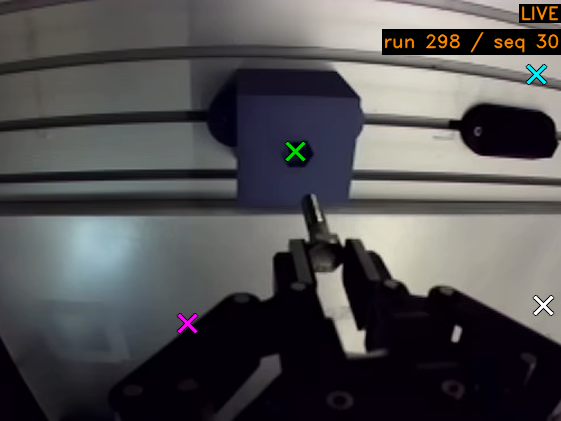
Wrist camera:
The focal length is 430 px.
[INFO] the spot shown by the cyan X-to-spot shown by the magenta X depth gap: 10.2 cm
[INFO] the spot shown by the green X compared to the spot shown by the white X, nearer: The spot shown by the green X
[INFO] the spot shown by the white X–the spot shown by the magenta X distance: 43.0 cm
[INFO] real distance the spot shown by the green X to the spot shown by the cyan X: 23.7 cm
